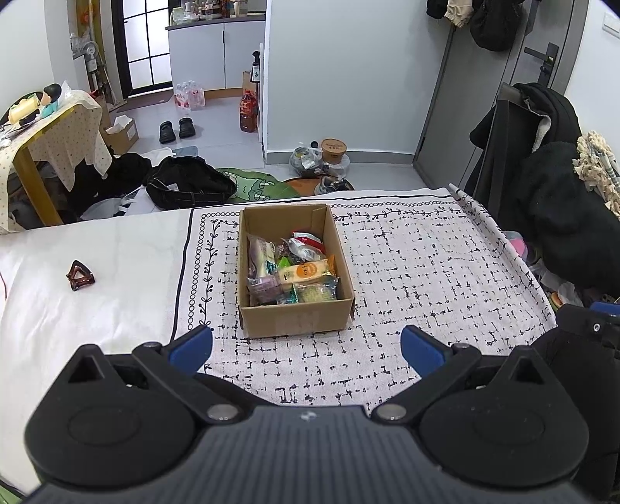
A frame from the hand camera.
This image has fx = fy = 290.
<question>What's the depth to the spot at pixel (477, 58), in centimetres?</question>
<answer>91.7</answer>
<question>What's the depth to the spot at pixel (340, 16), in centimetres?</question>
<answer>96.5</answer>
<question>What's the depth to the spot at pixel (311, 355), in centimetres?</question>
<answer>40.6</answer>
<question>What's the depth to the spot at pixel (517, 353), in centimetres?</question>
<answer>7.3</answer>
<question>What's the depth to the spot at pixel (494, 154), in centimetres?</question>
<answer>57.3</answer>
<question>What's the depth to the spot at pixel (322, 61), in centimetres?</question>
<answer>115.0</answer>
